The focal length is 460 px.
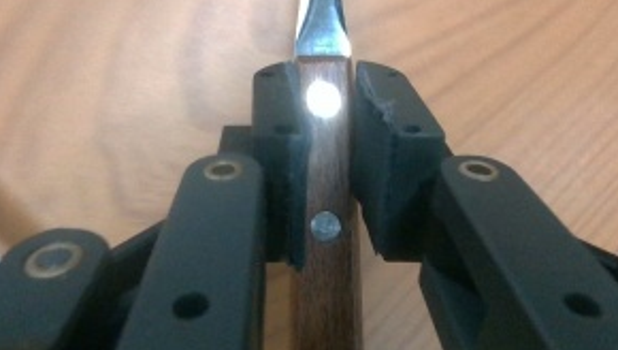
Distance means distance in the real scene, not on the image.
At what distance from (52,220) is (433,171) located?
0.092 m

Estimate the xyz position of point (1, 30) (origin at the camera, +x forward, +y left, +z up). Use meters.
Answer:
(0.111, 0.078, 0.036)

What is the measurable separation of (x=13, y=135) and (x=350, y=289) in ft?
0.294

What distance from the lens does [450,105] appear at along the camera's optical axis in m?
0.127

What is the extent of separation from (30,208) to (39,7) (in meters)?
0.051

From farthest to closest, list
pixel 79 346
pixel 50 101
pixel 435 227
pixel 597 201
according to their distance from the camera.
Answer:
pixel 597 201 > pixel 50 101 > pixel 435 227 > pixel 79 346

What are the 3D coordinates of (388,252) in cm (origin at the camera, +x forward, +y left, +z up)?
(9.0, -1.5, -1.5)

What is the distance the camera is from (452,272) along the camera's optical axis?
80mm

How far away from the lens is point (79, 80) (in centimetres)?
11.4

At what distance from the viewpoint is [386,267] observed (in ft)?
0.410

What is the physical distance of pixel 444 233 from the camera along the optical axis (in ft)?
0.263

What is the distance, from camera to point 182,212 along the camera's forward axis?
0.226ft

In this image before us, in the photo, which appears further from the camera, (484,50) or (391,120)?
(484,50)

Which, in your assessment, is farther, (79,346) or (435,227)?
(435,227)

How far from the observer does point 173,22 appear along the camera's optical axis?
117 millimetres

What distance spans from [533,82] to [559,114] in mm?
12

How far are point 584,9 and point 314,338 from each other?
0.119m

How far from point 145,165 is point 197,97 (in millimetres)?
22

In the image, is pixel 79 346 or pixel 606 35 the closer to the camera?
pixel 79 346

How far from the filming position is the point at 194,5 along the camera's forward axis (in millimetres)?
117

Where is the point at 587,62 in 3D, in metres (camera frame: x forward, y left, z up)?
(0.133, -0.080, 0.032)

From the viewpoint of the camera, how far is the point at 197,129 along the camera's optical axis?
118 mm

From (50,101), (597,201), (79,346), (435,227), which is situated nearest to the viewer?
(79,346)
